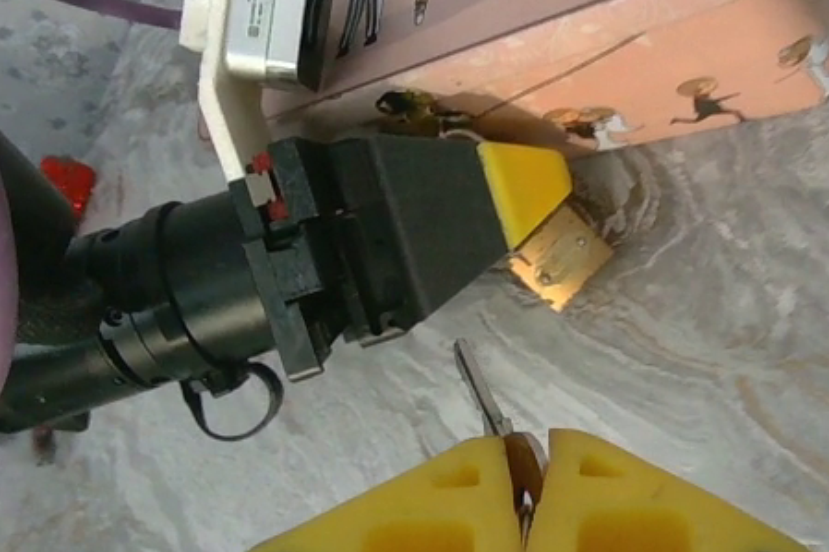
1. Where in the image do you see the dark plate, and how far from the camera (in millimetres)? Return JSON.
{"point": null, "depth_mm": null}
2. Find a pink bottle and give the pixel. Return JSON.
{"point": null}
3. Where in the image do you see the brass padlock, and how far from the camera (in millimetres)? Return JSON.
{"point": [564, 257], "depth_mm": 234}
